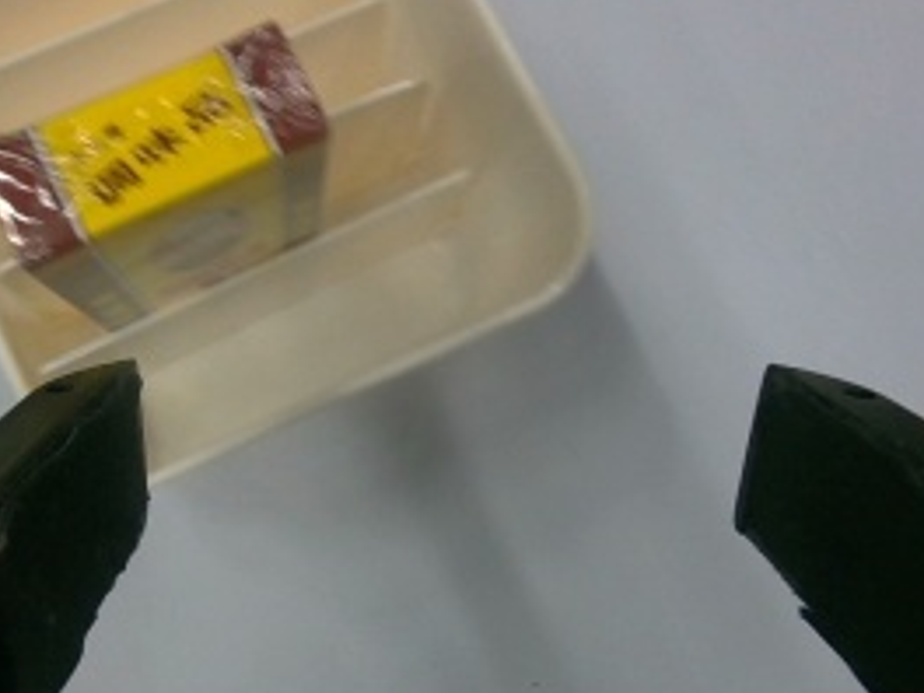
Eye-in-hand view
real distance the small box seen at (x=152, y=190) to the yellow label seen at (x=162, y=138):
0.01 metres
the yellow label seen at (x=162, y=138) length estimate:
0.03 metres
the small box seen at (x=152, y=190) depth from viewpoint:
0.13 metres
the yellow label seen at (x=162, y=138) z distance from camera:
0.13 metres
the yellow label seen at (x=162, y=138)_width:
0.02 metres
